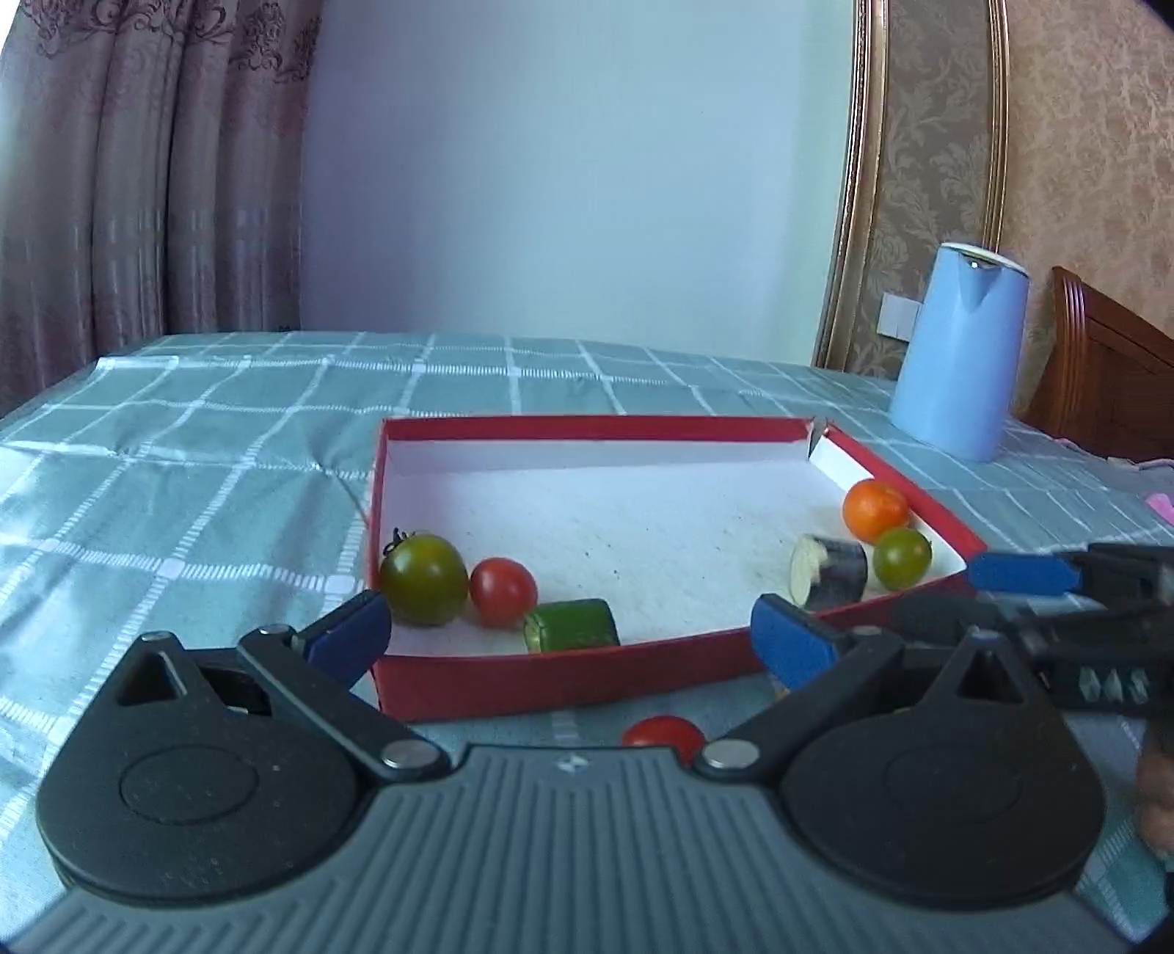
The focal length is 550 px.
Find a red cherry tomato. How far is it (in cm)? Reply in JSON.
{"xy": [503, 591], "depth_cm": 20.7}
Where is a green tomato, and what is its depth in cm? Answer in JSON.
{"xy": [422, 571], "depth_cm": 19.9}
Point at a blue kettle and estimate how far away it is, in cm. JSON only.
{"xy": [955, 385], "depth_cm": 49.3}
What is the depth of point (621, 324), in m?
1.186
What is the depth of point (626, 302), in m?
1.166
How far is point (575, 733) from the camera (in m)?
0.172
